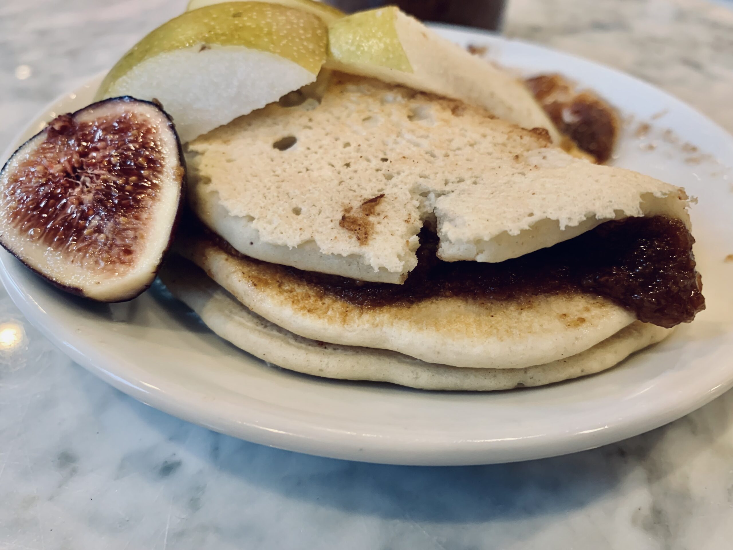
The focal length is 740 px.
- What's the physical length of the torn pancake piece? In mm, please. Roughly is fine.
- 124mm end to end.
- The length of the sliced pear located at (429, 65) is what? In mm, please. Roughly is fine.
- 74mm, roughly.
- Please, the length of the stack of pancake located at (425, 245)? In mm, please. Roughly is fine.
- Roughly 125mm at its longest.
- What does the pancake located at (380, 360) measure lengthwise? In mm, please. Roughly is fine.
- It's 117mm long.
